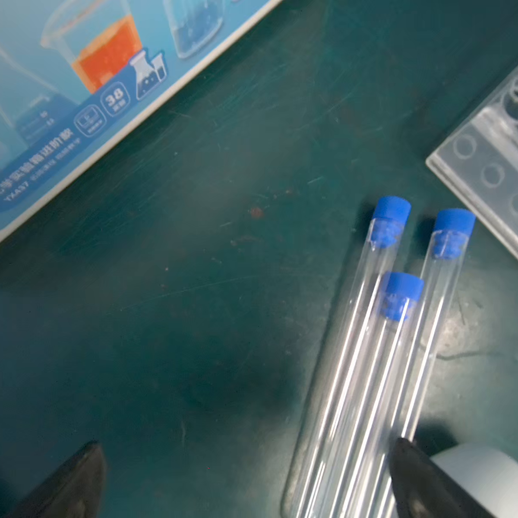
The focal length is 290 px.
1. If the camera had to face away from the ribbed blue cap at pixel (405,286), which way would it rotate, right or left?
Left
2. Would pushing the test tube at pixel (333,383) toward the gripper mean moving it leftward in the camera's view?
Yes
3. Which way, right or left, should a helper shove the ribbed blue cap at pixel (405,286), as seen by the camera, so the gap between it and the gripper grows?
Right
